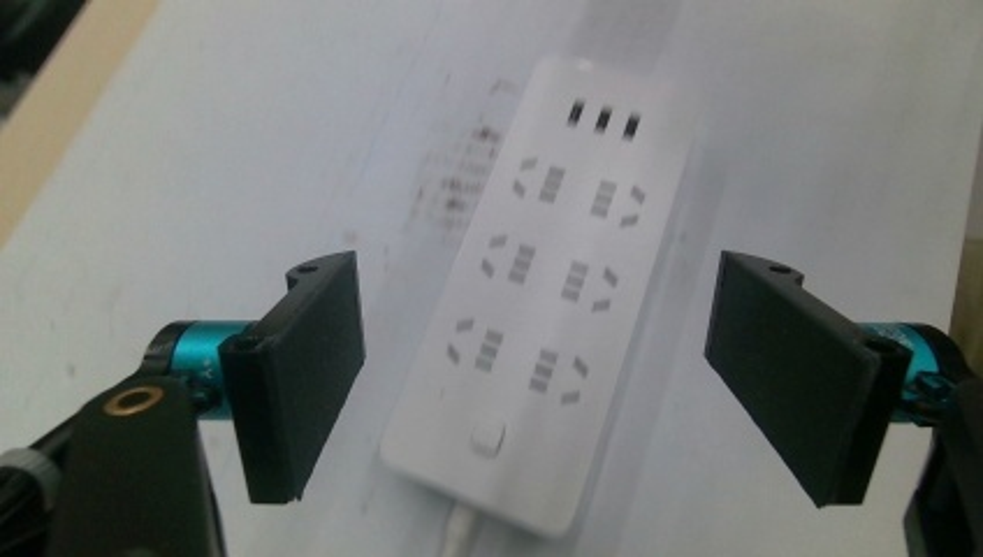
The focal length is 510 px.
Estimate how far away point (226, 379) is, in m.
0.07
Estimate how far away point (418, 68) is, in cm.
30.5
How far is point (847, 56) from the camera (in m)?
0.27
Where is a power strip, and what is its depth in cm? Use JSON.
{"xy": [492, 435], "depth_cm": 20.8}
